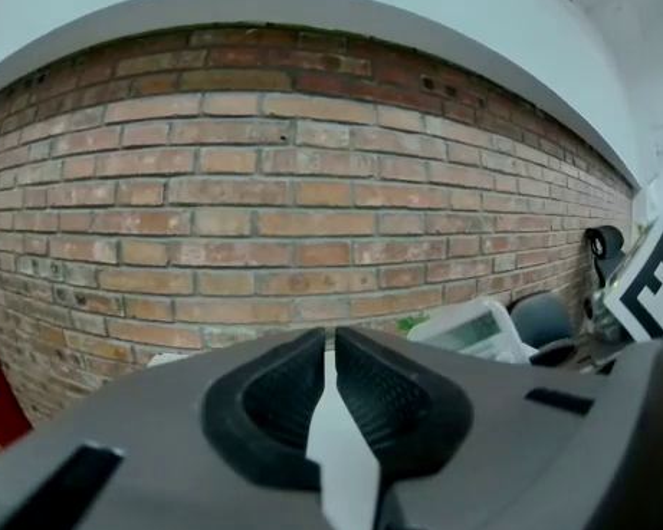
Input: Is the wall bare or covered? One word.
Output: Bare
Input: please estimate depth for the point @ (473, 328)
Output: 0.164 m
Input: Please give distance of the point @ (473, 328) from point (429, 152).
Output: 0.409 m
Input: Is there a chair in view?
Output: Yes, on the right.
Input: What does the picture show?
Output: A wide-angle view past a gripper's black fingers toward a brick wall, with a dark office chair, a pale plastic object and a black-and-white marker board on the right.
